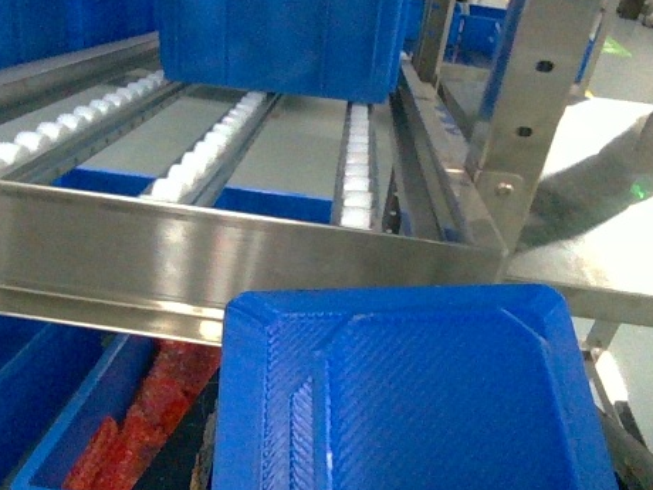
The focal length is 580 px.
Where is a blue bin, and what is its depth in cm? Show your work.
Pixel: (408, 431)
Edges: (217, 431), (601, 431)
Size in pixels = 601 - 217 = 384 px
Actual size ≈ 4.5 cm
Depth = focal length · actual size / size in pixels = 580 · 4.5 / 384 = 6.8 cm
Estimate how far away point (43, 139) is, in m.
0.51
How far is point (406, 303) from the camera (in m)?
0.07
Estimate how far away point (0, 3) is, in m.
0.65
